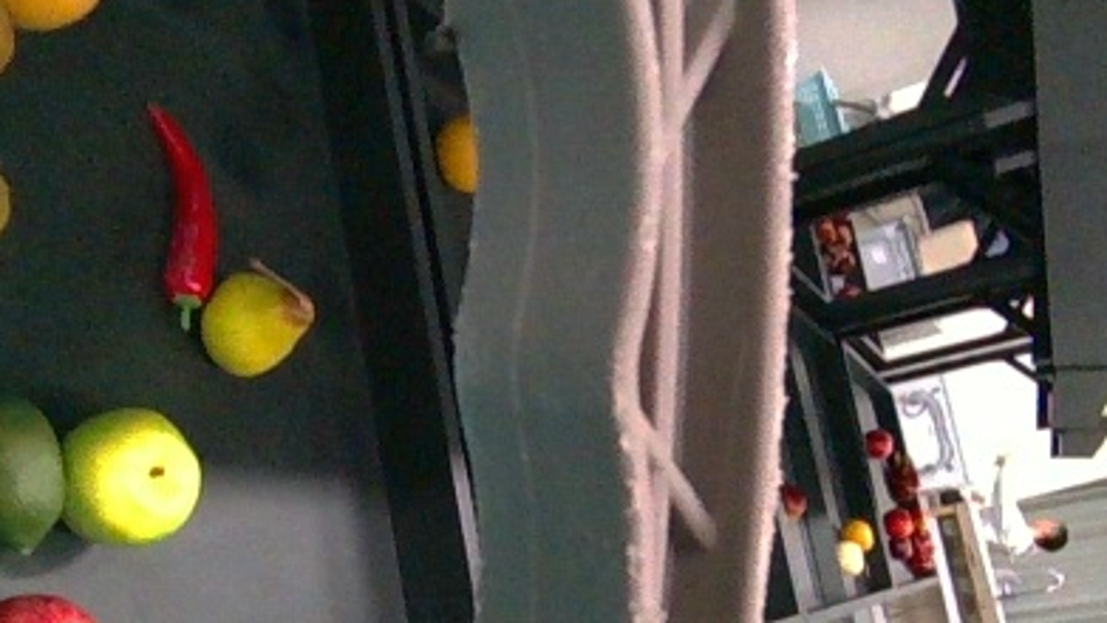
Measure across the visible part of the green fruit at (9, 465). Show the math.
Actual size ≈ 8.0 cm
Edge pixels: (9, 397), (9, 550)
Apparent size = 550 − 397 = 153 px
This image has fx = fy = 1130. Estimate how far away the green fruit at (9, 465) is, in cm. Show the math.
Depth = focal length × actual size ÷ apparent size = 1130 × 8.0 ÷ 153 = 59.1 cm
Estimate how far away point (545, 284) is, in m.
0.067
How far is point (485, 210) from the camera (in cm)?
7.1
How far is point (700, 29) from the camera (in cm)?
6.7
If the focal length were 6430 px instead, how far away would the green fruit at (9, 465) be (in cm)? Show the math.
Depth = focal length × actual size ÷ apparent size = 6430 × 8.0 ÷ 153 = 336.2 cm
